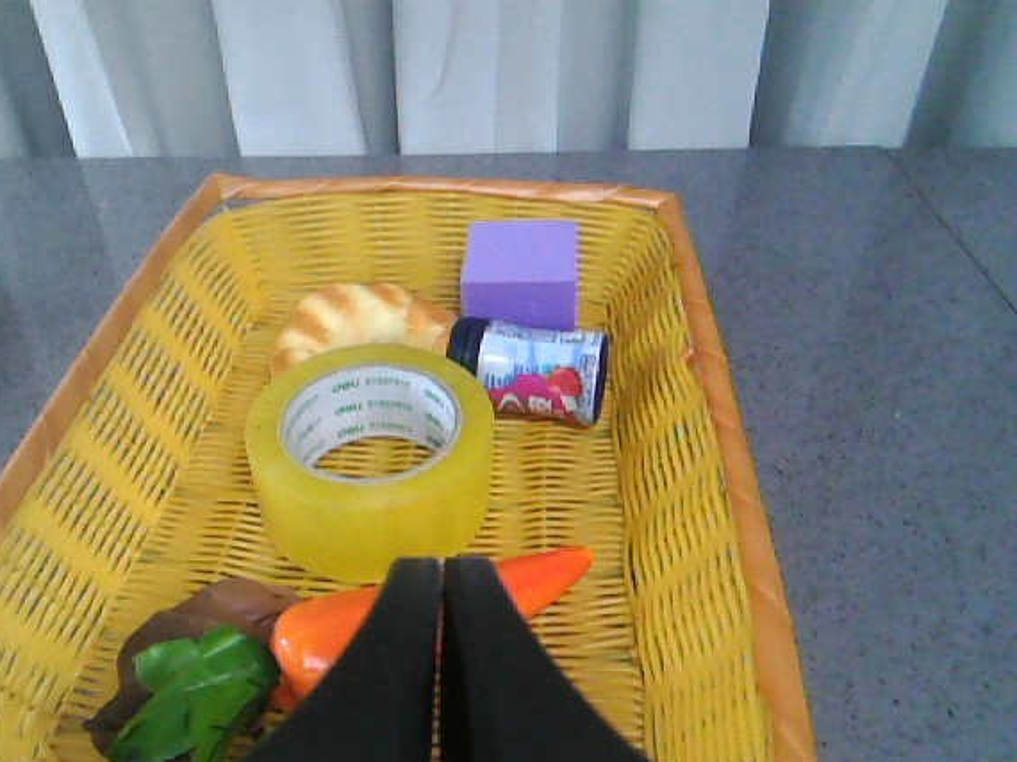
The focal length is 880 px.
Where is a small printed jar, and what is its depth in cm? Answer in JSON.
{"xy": [536, 372], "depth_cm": 42.2}
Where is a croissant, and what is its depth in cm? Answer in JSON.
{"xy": [359, 318], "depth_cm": 46.5}
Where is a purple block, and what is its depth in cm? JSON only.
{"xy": [521, 273], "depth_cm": 44.7}
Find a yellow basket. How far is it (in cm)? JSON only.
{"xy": [106, 375], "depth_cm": 39.3}
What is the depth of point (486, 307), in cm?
45.4
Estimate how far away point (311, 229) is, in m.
0.528
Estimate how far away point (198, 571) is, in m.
0.381
